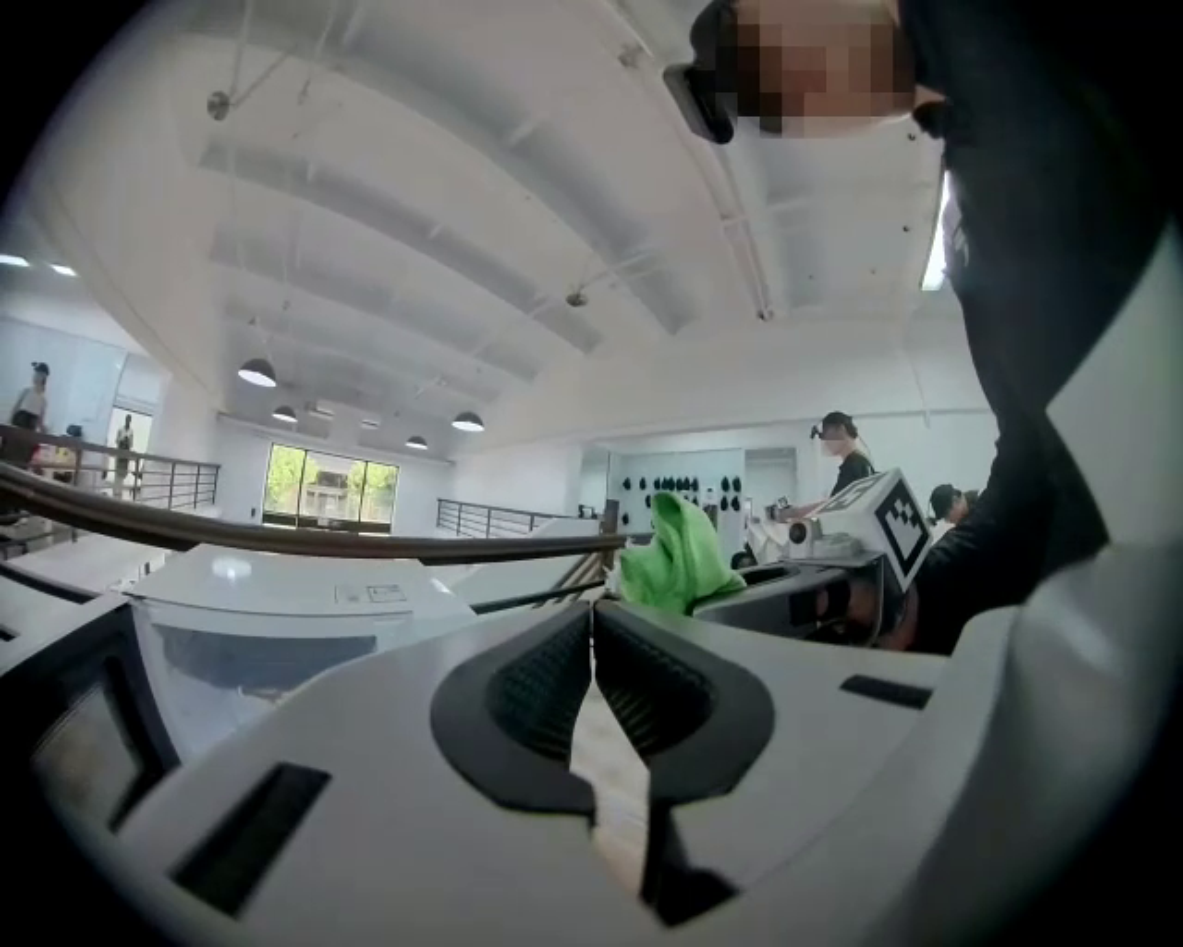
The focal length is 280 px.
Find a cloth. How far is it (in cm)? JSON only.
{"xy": [668, 574], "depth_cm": 15.6}
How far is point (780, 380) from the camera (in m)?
2.606
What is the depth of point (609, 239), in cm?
227.1
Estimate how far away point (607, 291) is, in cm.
291.2
